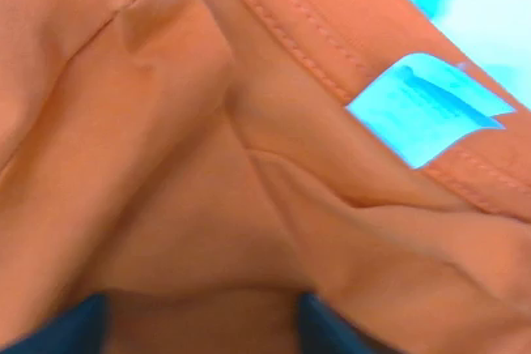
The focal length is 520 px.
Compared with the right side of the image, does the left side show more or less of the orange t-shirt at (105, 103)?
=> More
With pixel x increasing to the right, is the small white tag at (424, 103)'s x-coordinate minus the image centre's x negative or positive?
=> Positive
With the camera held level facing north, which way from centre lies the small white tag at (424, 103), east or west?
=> East
